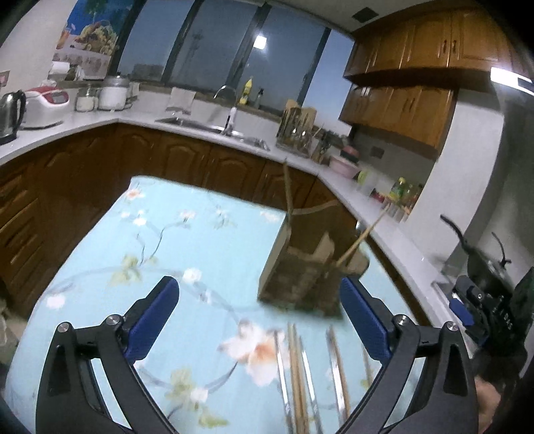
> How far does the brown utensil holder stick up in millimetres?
It stands 165 mm high.
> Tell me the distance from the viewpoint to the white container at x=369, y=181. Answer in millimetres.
The white container at x=369, y=181 sits about 1215 mm away.
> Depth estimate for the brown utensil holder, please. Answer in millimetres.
The depth is 292 mm.
